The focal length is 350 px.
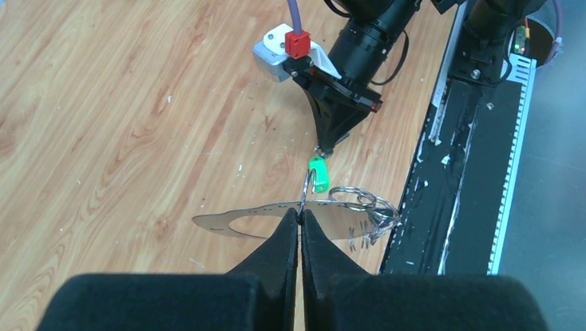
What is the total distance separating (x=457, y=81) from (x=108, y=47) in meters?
0.530

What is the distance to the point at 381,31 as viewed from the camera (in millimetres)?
347

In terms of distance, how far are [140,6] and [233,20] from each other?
15.9 centimetres

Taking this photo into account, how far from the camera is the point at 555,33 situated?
1.669 ft

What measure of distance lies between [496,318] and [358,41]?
355 millimetres

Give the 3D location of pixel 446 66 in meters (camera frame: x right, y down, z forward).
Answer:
(0.228, -0.147, 0.504)

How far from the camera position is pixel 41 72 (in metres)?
0.529

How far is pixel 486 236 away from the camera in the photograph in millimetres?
418

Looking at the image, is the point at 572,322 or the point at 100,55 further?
the point at 100,55

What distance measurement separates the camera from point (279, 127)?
18.95 inches

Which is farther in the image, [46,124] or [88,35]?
[88,35]

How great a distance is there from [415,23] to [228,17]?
29.3 centimetres

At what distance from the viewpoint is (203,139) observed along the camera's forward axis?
480 mm

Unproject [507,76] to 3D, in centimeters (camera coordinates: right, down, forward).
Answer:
(30.9, -12.8, 48.6)

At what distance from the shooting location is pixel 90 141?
1.597 ft

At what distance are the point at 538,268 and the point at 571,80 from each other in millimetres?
282

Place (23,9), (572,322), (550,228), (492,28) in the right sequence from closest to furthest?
(572,322) → (550,228) → (492,28) → (23,9)

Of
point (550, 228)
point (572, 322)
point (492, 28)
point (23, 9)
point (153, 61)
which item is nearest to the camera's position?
point (572, 322)

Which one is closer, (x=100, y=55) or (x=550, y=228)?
(x=550, y=228)

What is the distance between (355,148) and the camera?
0.466m

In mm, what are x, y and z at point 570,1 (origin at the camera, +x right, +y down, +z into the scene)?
(442, -262, 534)

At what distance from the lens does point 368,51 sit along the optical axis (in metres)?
0.354

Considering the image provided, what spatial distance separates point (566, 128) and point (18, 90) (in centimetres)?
79.2
